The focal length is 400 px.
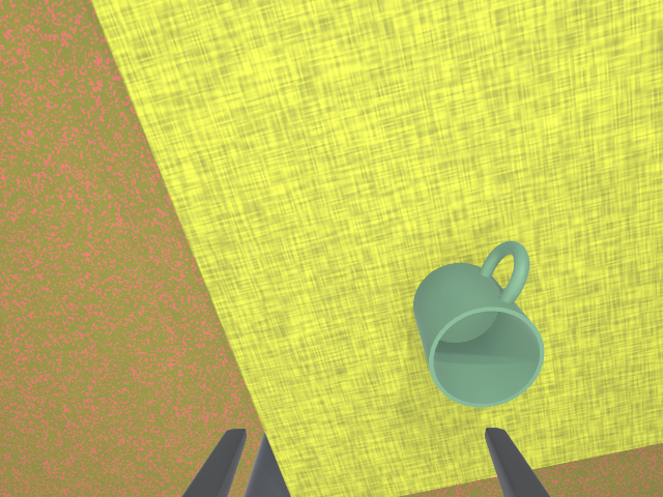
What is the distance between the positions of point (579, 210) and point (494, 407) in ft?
0.650

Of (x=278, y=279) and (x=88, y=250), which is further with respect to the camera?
(x=88, y=250)

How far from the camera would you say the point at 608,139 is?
0.946ft

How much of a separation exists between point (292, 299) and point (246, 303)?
0.041m

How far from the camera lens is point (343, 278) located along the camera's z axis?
0.339 m

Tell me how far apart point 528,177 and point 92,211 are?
1314 millimetres

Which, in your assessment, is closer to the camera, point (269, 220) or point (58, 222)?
point (269, 220)

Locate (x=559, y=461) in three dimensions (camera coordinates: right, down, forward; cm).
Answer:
(23.0, 21.4, 38.1)

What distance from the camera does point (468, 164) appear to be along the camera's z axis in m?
0.302

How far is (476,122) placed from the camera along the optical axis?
293 mm

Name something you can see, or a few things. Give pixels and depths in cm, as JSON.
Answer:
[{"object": "mug", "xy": [482, 341], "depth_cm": 33.3}]

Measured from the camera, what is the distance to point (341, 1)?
277 millimetres

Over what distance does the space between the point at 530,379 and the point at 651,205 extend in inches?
7.08

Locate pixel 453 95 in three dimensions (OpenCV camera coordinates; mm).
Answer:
(91, -114, 289)

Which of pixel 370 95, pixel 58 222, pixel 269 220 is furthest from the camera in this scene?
pixel 58 222

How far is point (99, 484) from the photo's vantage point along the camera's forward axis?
5.281ft

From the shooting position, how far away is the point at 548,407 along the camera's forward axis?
363mm

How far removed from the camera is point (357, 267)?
13.18 inches
